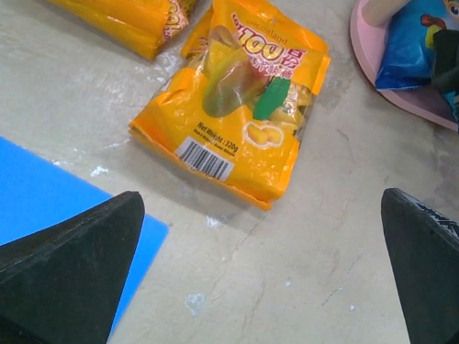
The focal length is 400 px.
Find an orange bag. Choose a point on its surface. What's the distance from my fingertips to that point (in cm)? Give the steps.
Where the fingertips would meet: pixel (262, 198), depth ≈ 14.8 cm
Orange bag: pixel (224, 117), depth ≈ 31.0 cm
Forward = object depth − fingertip depth = 31.0 − 14.8 = 16.2 cm
Right of the fingertips ≈ -3.8 cm
Down from the fingertips ≈ -3.6 cm
Distance = √(forward² + right² + down²) = √(16.2² + (-3.8)² + (-3.6)²) = 17.0 cm
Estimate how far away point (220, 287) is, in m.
0.333
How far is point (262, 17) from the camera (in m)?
0.375
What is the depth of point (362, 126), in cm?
43.9
